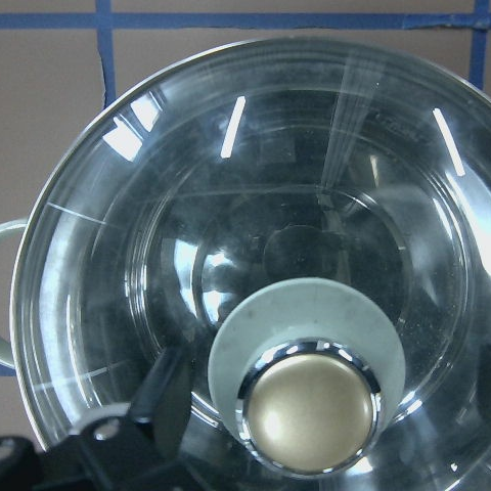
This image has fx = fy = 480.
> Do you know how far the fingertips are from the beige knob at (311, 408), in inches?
About 1 inch.
